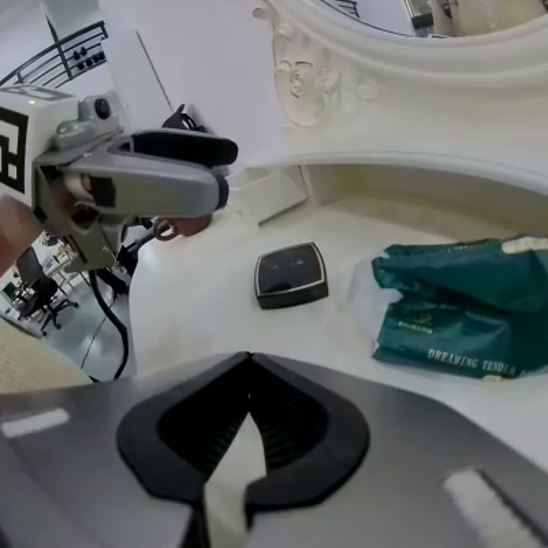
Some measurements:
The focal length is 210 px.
1. 97 mm wide hole, the compact pass or not
(yes/no)
Yes
2. Where along the depth axis is the compact, counting from the camera? Measure in mm. Number only.
182
